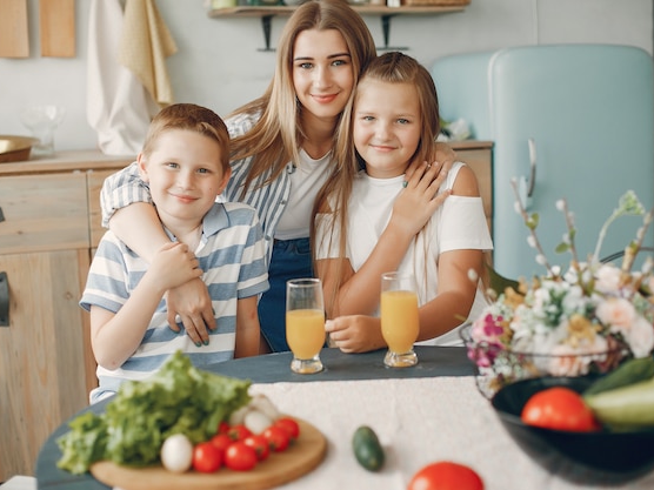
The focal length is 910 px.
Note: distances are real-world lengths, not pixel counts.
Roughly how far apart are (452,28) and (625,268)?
2.78 metres

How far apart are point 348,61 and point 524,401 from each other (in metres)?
1.27

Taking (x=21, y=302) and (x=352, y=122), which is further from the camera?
(x=21, y=302)

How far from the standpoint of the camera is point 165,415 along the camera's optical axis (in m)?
1.08

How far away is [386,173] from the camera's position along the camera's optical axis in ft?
7.07

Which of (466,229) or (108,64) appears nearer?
(466,229)

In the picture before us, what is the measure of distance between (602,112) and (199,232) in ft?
6.63

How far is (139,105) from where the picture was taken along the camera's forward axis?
330cm

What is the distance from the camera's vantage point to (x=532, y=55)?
10.7 feet

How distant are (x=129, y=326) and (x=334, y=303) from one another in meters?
0.53

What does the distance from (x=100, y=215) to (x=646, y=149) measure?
2.02 m

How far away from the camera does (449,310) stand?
1.87 m

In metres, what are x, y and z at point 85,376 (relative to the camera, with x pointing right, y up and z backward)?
(-0.78, -0.43, -2.95)

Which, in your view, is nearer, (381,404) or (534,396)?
(534,396)

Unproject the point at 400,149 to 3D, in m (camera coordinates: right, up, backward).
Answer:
(0.17, 0.21, -2.04)

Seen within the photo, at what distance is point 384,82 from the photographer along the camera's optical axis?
2.04 m

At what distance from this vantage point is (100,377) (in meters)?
1.78

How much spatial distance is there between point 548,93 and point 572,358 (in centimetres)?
231

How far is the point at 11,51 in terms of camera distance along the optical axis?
330cm

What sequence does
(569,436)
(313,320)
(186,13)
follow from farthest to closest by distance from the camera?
(186,13), (313,320), (569,436)

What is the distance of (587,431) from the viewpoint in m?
0.96

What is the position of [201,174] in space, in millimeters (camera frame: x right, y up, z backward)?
(-246, 139, -1791)

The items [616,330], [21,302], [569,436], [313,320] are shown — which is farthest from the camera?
[21,302]
